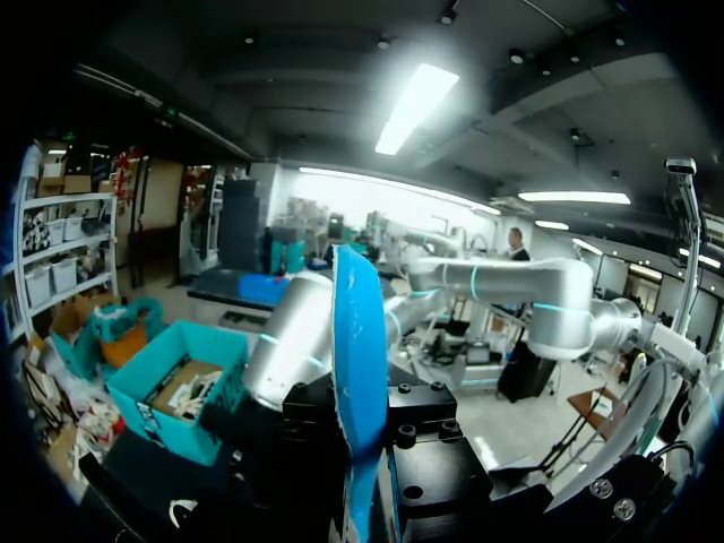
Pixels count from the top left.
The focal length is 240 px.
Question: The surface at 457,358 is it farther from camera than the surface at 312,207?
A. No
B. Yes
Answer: A

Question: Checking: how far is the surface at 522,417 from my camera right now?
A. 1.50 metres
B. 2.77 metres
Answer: A

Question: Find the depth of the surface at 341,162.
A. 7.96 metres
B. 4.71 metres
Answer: B

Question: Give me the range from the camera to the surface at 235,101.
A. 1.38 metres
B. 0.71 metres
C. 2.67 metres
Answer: C

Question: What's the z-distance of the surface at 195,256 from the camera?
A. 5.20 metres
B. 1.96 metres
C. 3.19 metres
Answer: C

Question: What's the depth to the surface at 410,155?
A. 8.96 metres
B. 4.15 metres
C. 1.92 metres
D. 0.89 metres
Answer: B

